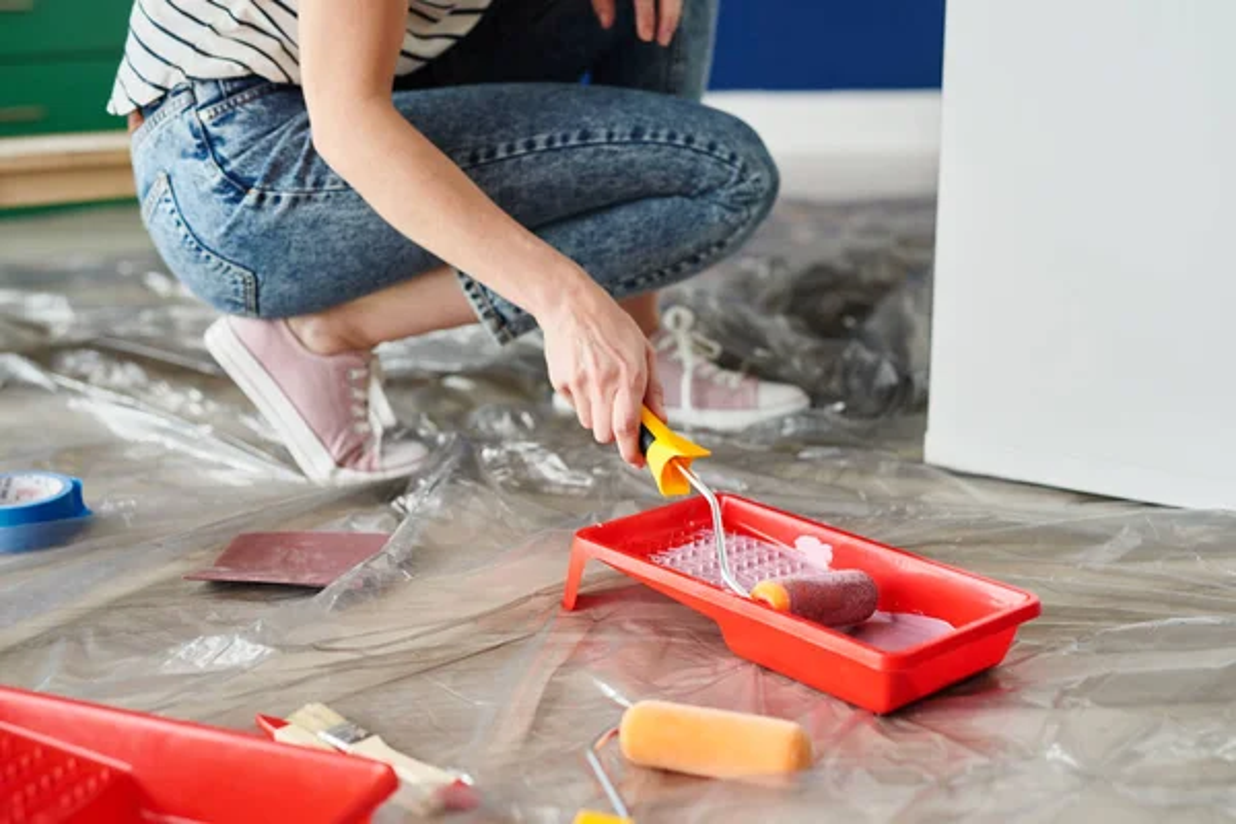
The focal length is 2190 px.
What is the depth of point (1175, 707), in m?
1.517
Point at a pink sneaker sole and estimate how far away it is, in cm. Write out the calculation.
Location: (287, 413)
Edge pixels: (207, 334), (371, 483)
Span in pixels = √((371 − 207)² + (483 − 334)²) = 222 px
Real span ≈ 20.6 cm
Depth = focal length × real span ÷ span in pixels = 2190 × 20.6 ÷ 222 = 203.2 cm
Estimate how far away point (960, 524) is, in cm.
185.5
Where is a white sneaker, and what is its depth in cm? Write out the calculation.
Location: (709, 384)
Edge pixels: (555, 394), (800, 410)
Span in pixels = √((800 − 555)² + (410 − 394)²) = 246 px
Real span ≈ 25.1 cm
Depth = focal length × real span ÷ span in pixels = 2190 × 25.1 ÷ 246 = 223.5 cm
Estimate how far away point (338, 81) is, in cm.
164.6
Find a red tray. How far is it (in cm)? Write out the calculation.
Location: (810, 639)
Edge pixels: (575, 540), (1008, 647)
Span in pixels = √((1008 − 575)² + (647 − 540)²) = 446 px
Real span ≈ 32.1 cm
Depth = focal length × real span ÷ span in pixels = 2190 × 32.1 ÷ 446 = 157.6 cm
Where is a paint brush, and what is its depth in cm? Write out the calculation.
Location: (384, 752)
Edge pixels: (295, 711), (474, 802)
Span in pixels = √((474 − 295)² + (802 − 711)²) = 201 px
Real span ≈ 13.4 cm
Depth = focal length × real span ÷ span in pixels = 2190 × 13.4 ÷ 201 = 146.0 cm
